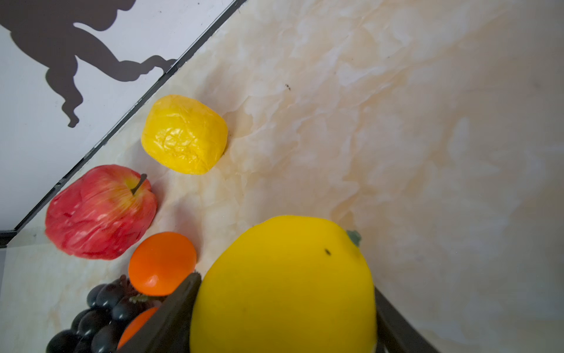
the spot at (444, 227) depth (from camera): 0.089 m
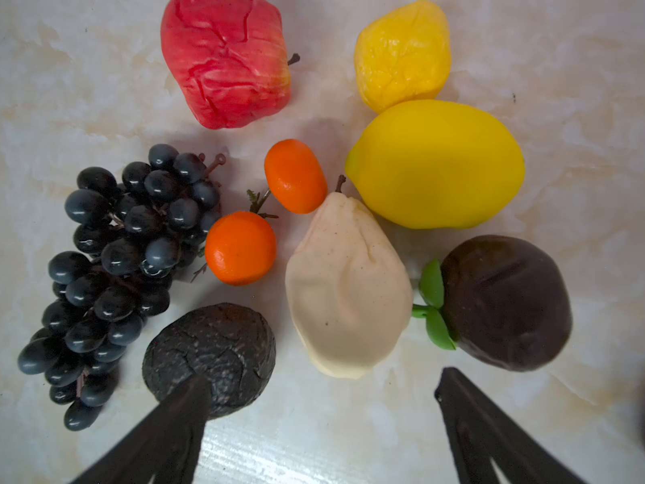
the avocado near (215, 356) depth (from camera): 0.132 m
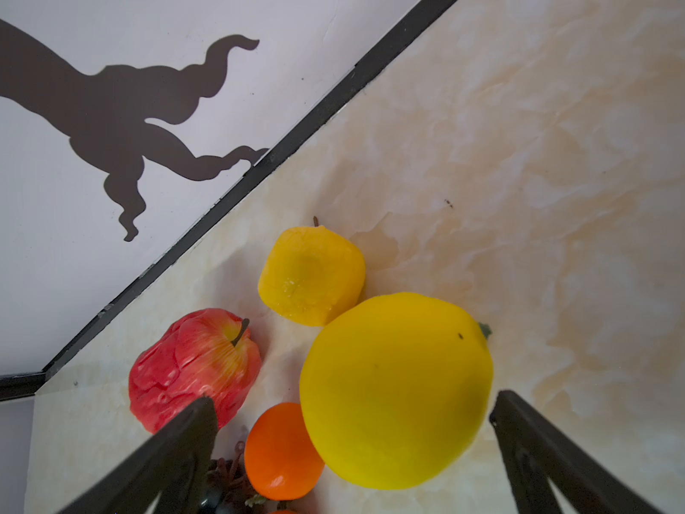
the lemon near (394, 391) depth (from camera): 0.099 m
